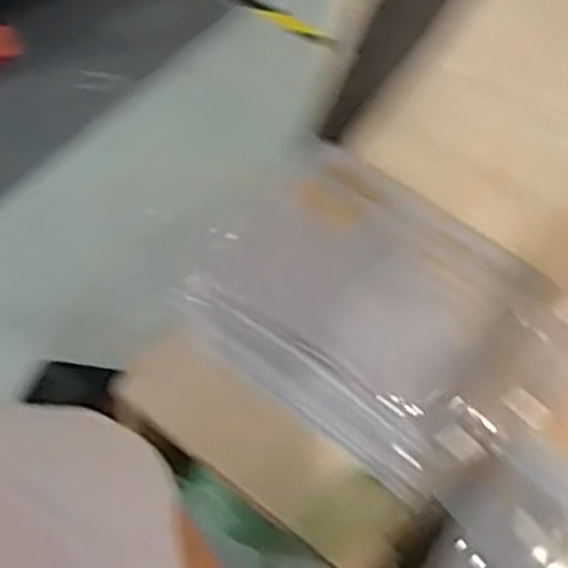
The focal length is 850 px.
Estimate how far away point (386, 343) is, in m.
0.86
